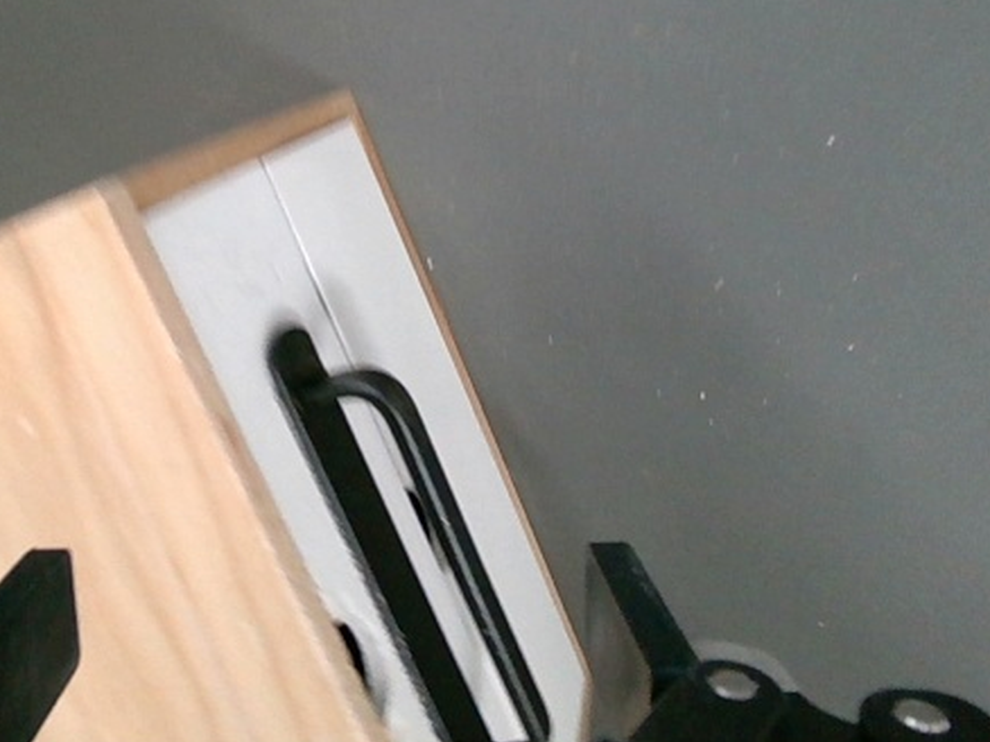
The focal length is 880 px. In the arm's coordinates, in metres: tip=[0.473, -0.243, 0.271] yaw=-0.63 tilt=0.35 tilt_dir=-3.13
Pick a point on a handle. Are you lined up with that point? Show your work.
Handle: at (315, 392)
Going straight down, the gripper lands at: (532, 234)
Offset right in the picture ≈ -0.049 m
Offset up in the picture ≈ -0.015 m
Picture right, in the arm's axes = (cos(yaw), sin(yaw)) = (cos(-0.63), sin(-0.63)) = (0.808, -0.589)
Picture up, in the arm's axes = (-sin(yaw), cos(yaw)) = (0.589, 0.808)
Move = offset right · picture right + offset up · picture up = -0.049 · (0.808, -0.589) + (-0.015) · (0.589, 0.808) = (-0.048, 0.017) m
New position = tip + move = (0.473, -0.243) + (-0.048, 0.017) = (0.425, -0.226) m
Length of the move = √((-0.048)² + 0.017²) = 0.051 m
Lined up (within 0.02 m)? 0.051 ≥ 0.02, so no
